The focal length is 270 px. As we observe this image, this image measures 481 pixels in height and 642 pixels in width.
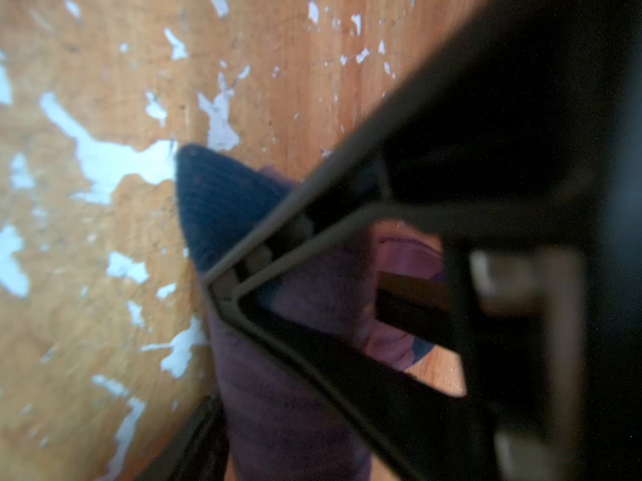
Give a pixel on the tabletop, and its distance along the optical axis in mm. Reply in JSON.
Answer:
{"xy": [102, 162], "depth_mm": 64}

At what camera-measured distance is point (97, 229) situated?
0.214ft

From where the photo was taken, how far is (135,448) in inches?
3.17

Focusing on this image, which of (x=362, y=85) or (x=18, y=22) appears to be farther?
(x=362, y=85)

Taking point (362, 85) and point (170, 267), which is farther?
point (362, 85)

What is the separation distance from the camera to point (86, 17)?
0.057m

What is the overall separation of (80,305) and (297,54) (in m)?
0.096

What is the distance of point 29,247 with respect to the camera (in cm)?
5.8

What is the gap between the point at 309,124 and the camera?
0.101m

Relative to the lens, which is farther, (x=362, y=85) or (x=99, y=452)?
(x=362, y=85)

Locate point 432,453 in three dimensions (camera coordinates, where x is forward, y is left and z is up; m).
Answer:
(0.046, -0.018, -0.033)

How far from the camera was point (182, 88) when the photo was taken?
72mm

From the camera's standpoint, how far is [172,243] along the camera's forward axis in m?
0.077

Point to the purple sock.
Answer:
(290, 417)

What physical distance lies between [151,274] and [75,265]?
17mm

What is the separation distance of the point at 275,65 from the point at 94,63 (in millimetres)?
49

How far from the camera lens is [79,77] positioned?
0.058 meters

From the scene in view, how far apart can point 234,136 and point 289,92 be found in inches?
1.02

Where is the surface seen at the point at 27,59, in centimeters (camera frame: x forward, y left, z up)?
(5.3, 6.1, 3.5)
